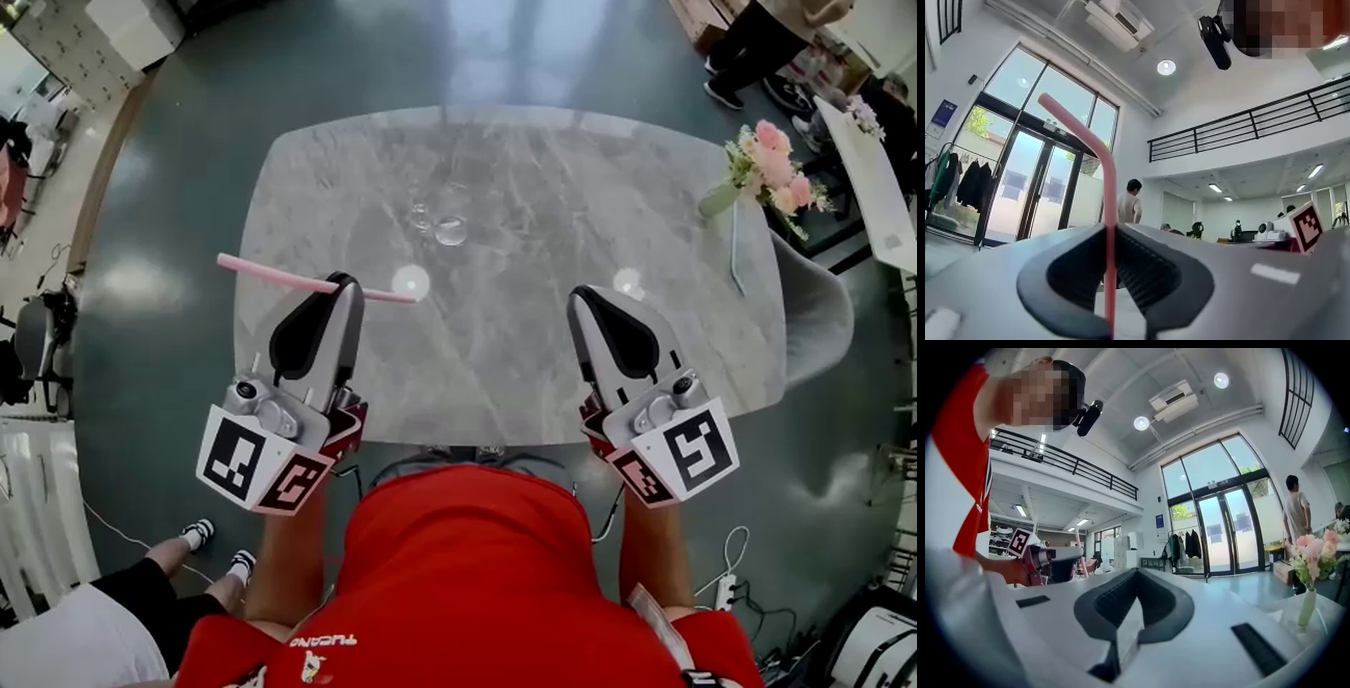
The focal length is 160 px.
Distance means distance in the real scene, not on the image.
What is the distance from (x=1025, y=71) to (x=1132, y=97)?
3.31 m

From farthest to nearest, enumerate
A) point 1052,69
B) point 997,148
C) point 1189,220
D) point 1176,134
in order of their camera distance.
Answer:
1. point 1189,220
2. point 1176,134
3. point 1052,69
4. point 997,148

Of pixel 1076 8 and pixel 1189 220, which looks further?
pixel 1189 220

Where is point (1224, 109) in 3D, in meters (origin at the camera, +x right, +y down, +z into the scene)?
(2.458, -1.577, 3.945)

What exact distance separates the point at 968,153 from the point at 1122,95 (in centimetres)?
445.9

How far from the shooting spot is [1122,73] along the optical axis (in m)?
4.57

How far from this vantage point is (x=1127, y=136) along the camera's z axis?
4.66 m

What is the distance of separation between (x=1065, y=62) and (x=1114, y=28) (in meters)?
1.55

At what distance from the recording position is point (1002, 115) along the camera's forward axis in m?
2.26

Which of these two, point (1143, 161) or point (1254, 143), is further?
point (1143, 161)

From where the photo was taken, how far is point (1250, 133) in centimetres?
343.4

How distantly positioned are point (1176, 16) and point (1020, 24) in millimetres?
4192

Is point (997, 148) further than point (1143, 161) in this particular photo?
No

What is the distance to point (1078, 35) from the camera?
10.858 feet

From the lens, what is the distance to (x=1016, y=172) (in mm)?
2480

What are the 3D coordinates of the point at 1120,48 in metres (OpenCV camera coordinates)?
(-0.347, -3.288, 3.476)

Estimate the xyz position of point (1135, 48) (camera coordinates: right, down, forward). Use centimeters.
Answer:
(6.2, -378.5, 405.4)

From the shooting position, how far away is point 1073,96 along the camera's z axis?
3667 millimetres

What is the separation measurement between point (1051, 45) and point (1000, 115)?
7.492 ft

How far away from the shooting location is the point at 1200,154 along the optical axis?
4.07 metres

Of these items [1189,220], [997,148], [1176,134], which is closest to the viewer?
[997,148]

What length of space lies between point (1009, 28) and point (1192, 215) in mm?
9860

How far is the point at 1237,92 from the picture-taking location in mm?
3777
